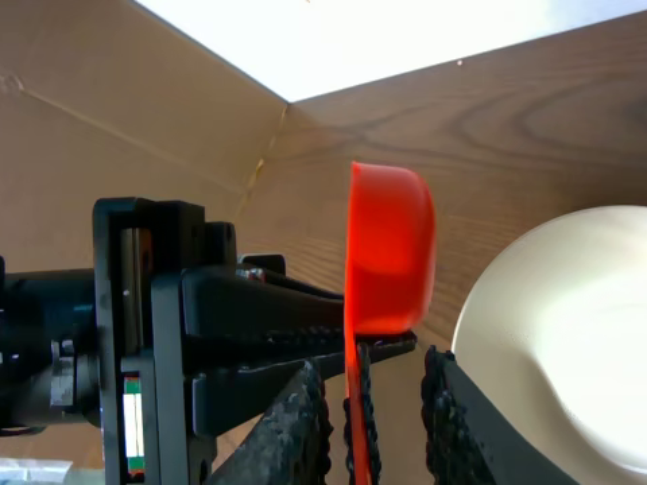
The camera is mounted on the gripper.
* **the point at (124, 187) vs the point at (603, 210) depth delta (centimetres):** 58.4
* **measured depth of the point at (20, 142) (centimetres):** 72.6
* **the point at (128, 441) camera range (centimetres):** 13.4
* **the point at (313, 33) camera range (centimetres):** 63.4
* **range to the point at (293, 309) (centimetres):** 14.3
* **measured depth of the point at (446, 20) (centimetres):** 48.1
